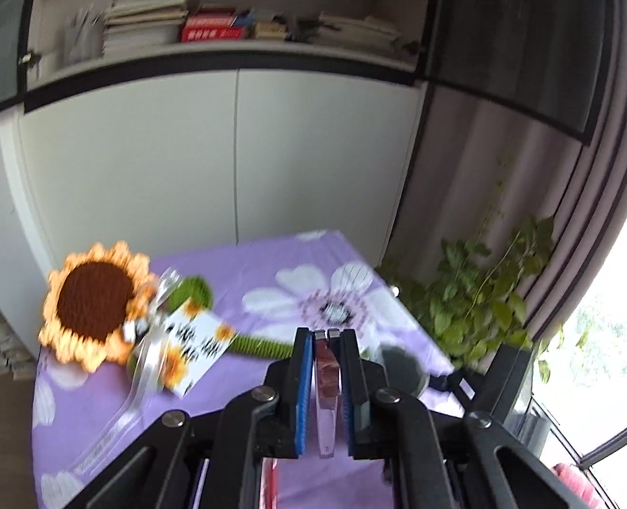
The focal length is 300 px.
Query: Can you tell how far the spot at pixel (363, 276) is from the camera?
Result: 50.1 centimetres, roughly.
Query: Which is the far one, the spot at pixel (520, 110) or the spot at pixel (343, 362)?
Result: My answer is the spot at pixel (520, 110).
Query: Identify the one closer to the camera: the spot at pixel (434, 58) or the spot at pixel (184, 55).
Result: The spot at pixel (184, 55), I think.
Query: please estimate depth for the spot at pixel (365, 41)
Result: It's about 68.6 centimetres away.
